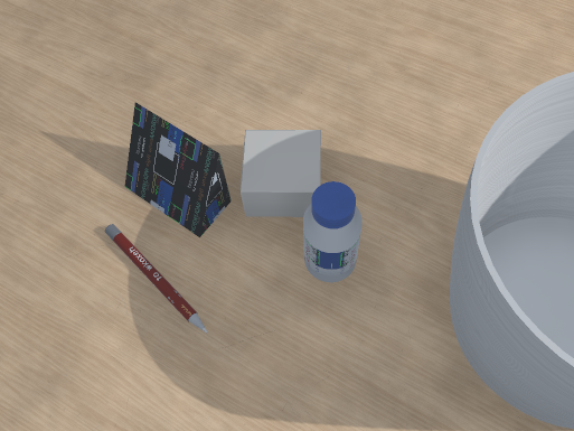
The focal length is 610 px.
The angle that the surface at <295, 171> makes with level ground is 0 deg.
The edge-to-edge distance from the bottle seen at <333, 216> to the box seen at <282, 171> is 1.7 centimeters.
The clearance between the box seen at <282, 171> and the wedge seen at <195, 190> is 1.3 centimeters.
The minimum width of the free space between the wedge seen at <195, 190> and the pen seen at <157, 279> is 3.5 centimeters.
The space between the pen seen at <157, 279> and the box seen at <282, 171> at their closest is 8.6 centimeters.
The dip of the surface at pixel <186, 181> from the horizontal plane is 60 deg.
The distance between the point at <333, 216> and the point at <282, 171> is 9.5 centimeters.
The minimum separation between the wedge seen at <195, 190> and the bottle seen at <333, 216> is 7.9 centimeters.
